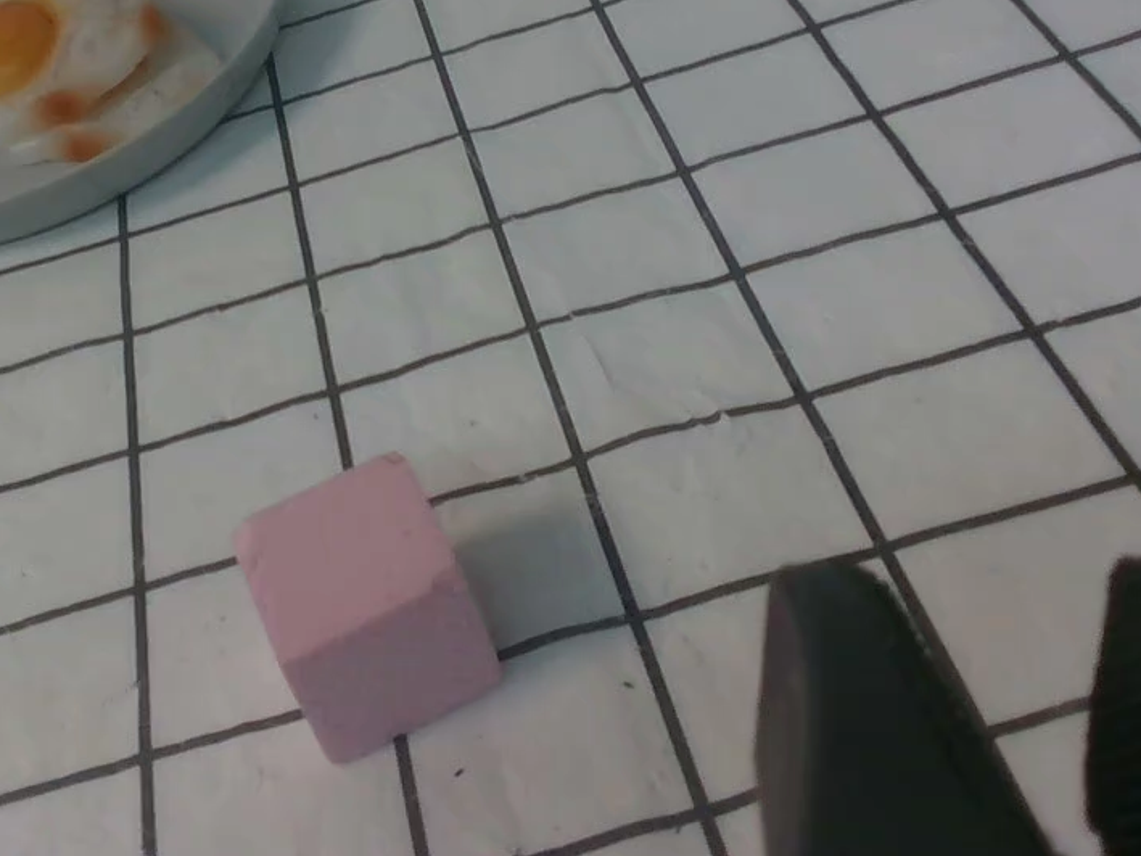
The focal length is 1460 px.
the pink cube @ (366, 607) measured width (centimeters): 3
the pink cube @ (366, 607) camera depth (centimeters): 25
